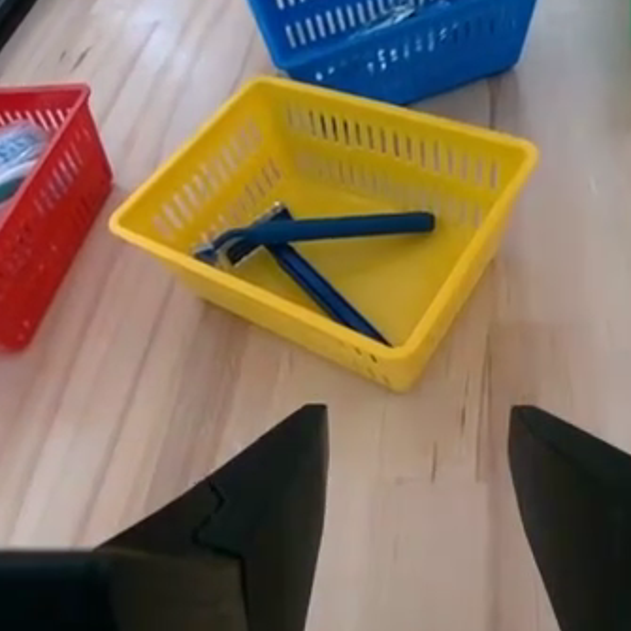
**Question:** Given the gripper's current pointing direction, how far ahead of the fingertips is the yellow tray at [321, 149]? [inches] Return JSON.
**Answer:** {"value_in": 8.9}

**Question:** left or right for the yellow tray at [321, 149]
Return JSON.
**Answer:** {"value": "left"}

